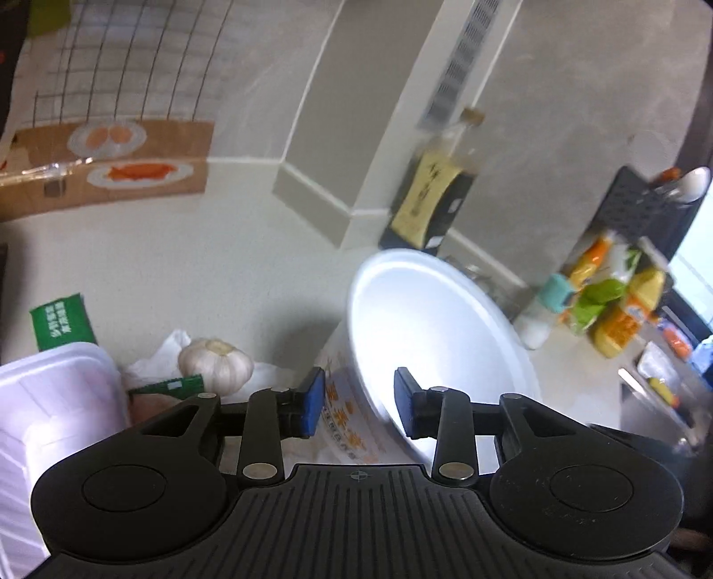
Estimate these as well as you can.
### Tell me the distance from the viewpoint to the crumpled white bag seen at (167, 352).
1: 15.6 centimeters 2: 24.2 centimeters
2

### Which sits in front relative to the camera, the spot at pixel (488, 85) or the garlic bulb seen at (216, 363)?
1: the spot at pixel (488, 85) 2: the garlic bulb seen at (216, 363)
2

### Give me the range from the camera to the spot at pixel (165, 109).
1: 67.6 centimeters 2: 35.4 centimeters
2

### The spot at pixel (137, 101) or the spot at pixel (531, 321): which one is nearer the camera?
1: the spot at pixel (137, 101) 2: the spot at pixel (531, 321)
1

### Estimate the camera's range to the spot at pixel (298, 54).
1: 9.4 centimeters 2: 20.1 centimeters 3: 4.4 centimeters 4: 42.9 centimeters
4

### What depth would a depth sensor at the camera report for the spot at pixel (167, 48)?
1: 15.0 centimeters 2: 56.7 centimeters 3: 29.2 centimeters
3

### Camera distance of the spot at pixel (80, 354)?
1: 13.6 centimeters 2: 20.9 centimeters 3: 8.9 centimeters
1

